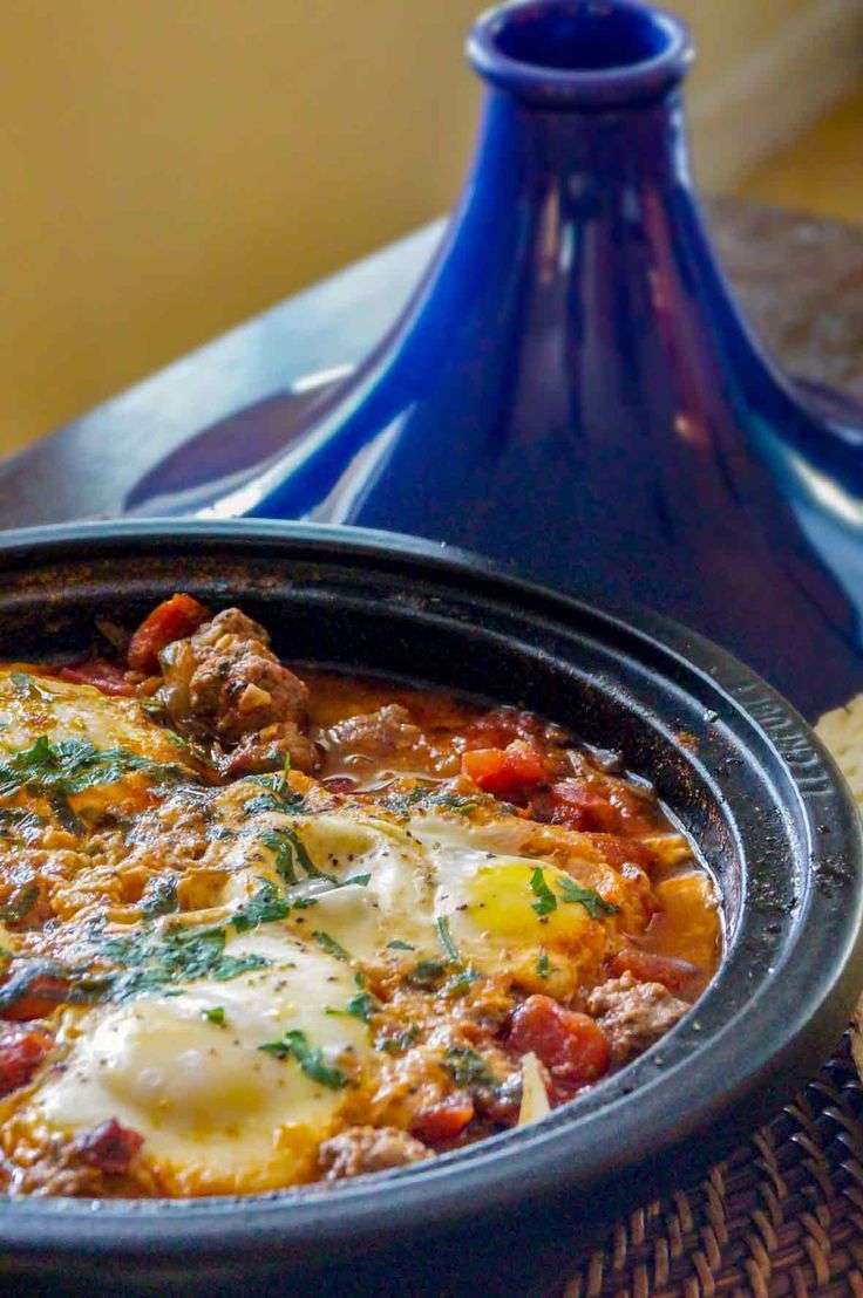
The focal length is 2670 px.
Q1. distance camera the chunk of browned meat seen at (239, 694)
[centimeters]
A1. Estimated at 63.6 centimeters.

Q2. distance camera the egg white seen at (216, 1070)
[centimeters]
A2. Estimated at 52.3 centimeters.

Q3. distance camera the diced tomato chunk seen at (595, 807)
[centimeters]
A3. Estimated at 62.4 centimeters.

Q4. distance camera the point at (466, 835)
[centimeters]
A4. Estimated at 60.1 centimeters.

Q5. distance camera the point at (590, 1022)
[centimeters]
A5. Estimated at 55.1 centimeters.

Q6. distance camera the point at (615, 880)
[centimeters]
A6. Estimated at 59.6 centimeters.

